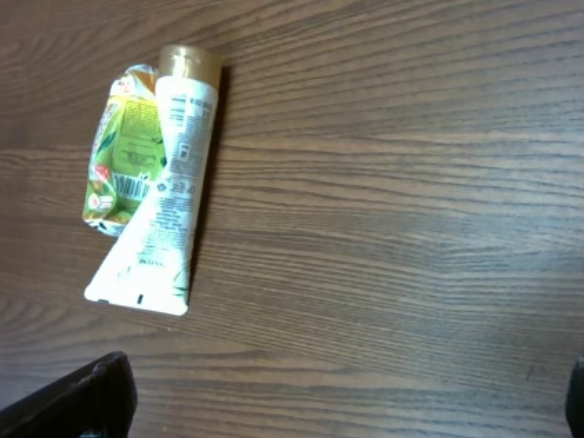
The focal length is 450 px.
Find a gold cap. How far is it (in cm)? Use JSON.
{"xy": [184, 61], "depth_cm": 33.9}
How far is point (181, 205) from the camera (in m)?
0.344
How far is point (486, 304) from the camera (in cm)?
28.0
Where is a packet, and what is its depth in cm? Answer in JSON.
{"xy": [126, 162], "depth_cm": 36.6}
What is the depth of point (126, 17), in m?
0.432
